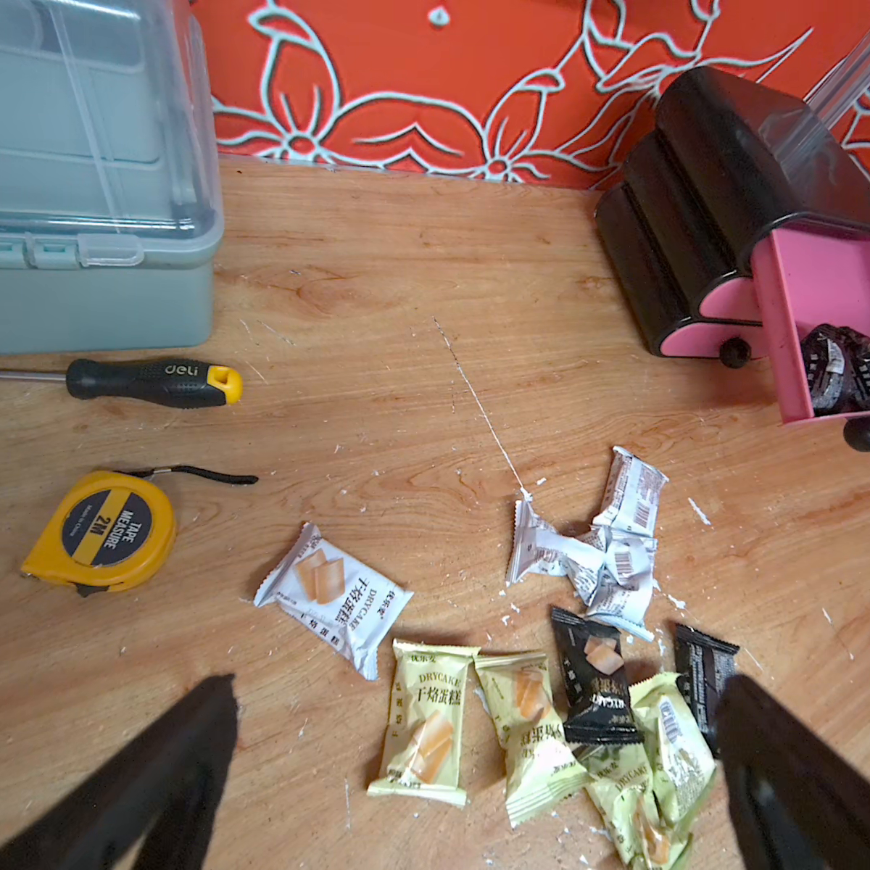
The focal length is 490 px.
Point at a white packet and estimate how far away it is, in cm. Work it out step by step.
Pixel: (344, 602)
Endpoints: (280, 561), (387, 632)
Span in pixels = √((387 − 280)² + (632 − 561)²) = 128 px
Physical span ≈ 7.6 cm
Distance from the camera = focal length × physical span ÷ span in pixels = 490 × 7.6 ÷ 128 = 29.1 cm
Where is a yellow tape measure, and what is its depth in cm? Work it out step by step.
Pixel: (108, 536)
Endpoints: (92, 473), (167, 555)
Span in pixels = √((167 − 92)² + (555 − 473)²) = 111 px
Physical span ≈ 6.3 cm
Distance from the camera = focal length × physical span ÷ span in pixels = 490 × 6.3 ÷ 111 = 27.8 cm
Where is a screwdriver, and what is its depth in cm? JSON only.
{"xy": [175, 382], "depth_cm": 31.7}
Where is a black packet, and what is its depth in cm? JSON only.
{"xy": [601, 723], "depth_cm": 29.7}
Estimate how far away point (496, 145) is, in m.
0.569
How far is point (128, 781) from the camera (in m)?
0.070
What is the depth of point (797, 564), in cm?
45.2
